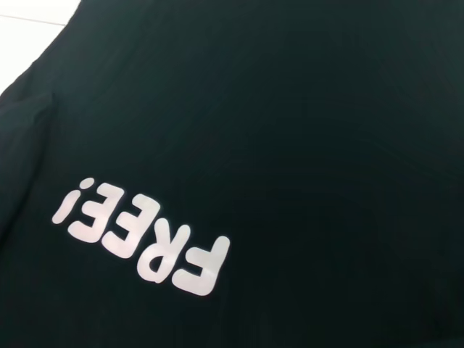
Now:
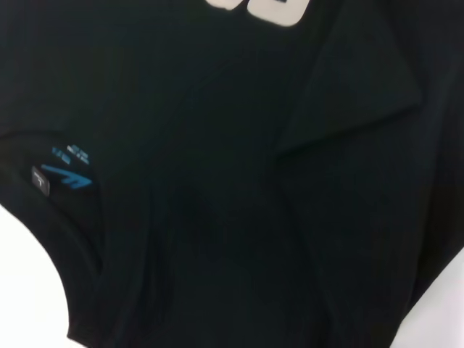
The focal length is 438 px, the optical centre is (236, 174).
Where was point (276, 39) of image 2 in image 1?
[199, 307]
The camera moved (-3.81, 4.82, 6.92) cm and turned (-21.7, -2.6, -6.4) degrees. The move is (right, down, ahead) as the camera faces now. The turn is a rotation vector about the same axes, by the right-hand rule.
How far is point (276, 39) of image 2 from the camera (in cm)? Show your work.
Match in image 1: (199, 307)
Lens distortion: small
With the camera's turn undone = (199, 307) rotated by (21.7, 2.6, 6.4) degrees = (215, 134)
Disparity in y = 134 − 39 = 95 px
Pixels from centre = 134 − 174 = -40 px
Depth = (focal length × move down − pixels from centre × move ahead) ÷ disparity = (438 × 4.82 − (-40) × 6.92) ÷ 95 = (2111.16 − (-276.8)) ÷ 95 = 2387.96 ÷ 95 = 25.1 cm
